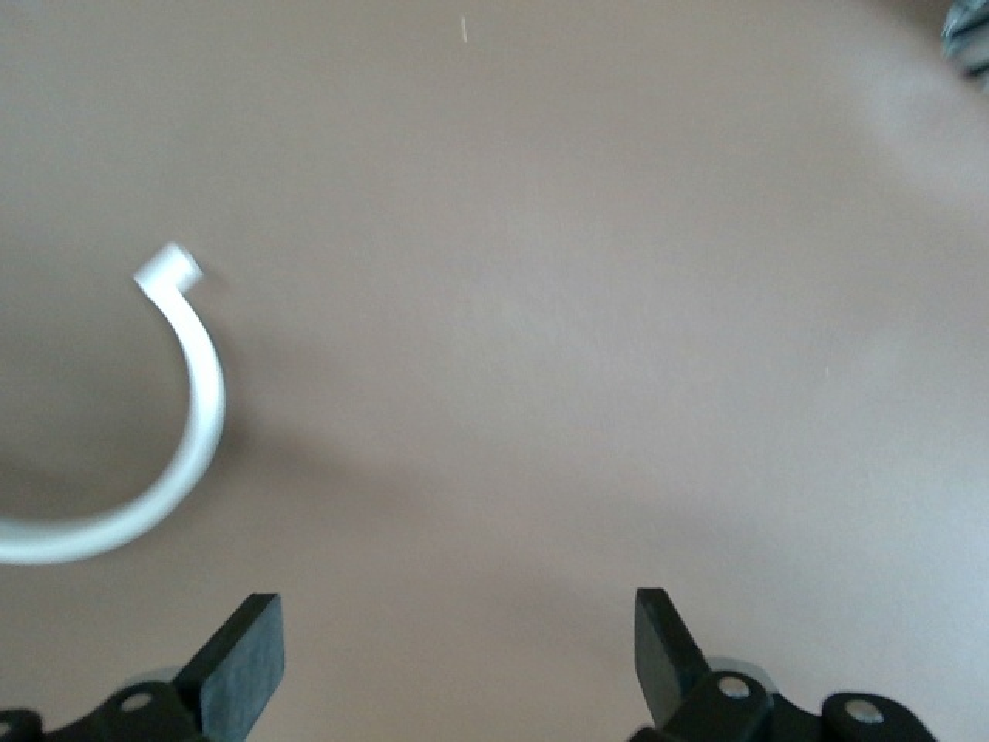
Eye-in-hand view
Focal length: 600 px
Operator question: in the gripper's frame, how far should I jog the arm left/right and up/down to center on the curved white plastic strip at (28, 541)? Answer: Go 0.226 metres left and 0.032 metres down.
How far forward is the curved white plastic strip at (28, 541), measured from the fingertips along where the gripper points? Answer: Looks like 0.131 metres.
